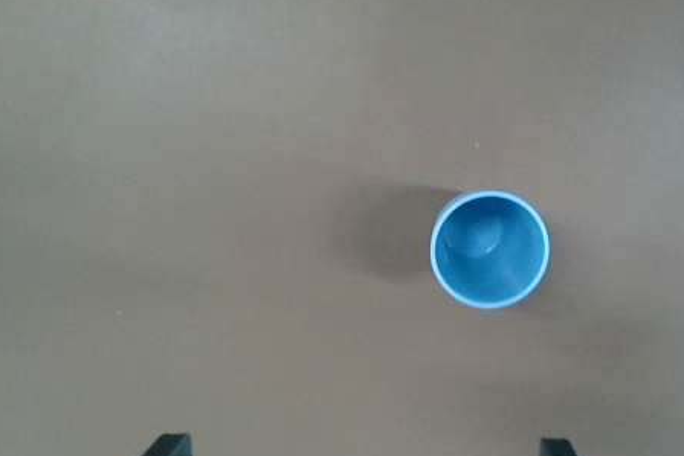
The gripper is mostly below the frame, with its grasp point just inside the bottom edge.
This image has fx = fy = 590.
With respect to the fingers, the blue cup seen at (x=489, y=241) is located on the right.
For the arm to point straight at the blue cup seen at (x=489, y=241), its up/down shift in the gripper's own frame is 0.7 in up.
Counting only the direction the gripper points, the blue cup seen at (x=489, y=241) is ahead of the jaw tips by 13.0 in.
